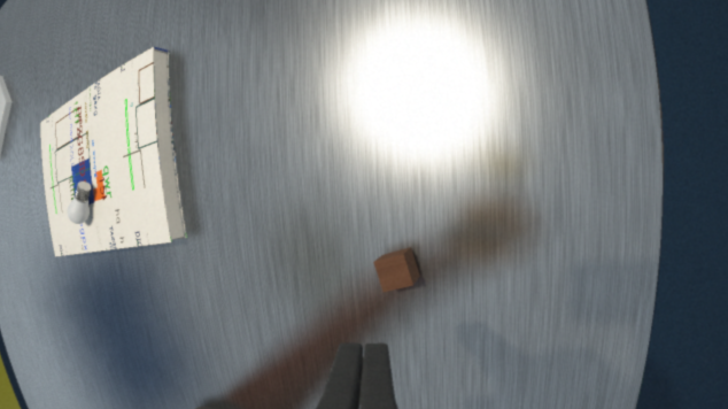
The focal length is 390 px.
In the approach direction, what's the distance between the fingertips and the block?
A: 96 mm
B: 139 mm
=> A
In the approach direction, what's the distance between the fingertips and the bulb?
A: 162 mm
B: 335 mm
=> A
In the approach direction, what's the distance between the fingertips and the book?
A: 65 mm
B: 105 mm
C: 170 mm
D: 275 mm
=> C
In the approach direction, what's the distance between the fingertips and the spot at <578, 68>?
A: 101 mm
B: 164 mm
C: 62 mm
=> A
